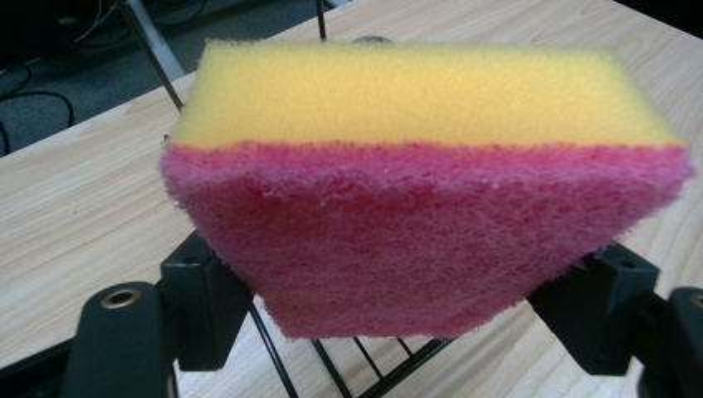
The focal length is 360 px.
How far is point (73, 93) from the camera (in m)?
1.387
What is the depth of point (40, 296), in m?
0.230
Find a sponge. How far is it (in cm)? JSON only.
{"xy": [402, 178], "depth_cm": 3.8}
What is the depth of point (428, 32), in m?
0.363
